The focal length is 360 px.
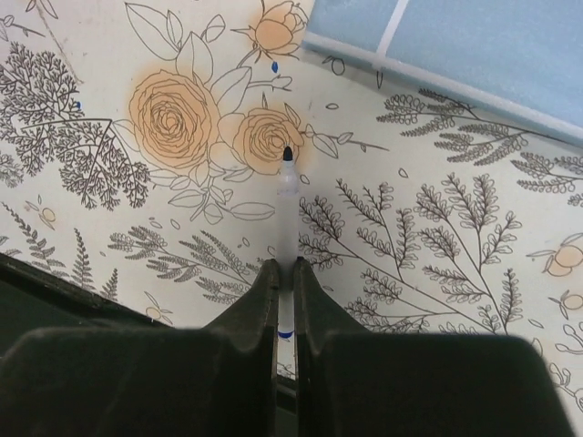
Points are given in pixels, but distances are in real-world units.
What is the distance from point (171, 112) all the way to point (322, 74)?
63mm

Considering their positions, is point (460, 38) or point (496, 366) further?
point (460, 38)

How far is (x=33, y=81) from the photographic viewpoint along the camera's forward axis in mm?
153

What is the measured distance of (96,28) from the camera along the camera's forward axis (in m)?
0.14

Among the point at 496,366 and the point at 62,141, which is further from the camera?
the point at 62,141

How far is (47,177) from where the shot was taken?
0.17 m

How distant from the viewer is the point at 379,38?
106mm

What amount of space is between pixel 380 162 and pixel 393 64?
0.120ft

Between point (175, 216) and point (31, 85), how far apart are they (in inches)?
3.27

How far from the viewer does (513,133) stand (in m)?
0.12

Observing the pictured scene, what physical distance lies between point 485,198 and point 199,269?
0.415 ft

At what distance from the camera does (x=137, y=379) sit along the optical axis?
32mm

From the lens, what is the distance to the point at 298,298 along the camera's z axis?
0.332ft

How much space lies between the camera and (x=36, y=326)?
0.22 meters

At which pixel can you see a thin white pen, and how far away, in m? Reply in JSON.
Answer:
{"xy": [286, 196], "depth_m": 0.140}

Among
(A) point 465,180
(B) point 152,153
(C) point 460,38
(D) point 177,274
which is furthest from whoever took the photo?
(D) point 177,274

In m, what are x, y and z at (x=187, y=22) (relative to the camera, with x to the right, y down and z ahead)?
(-0.038, -0.073, 0.129)

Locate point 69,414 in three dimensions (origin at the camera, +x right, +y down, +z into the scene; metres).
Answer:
(-0.019, 0.016, 0.030)
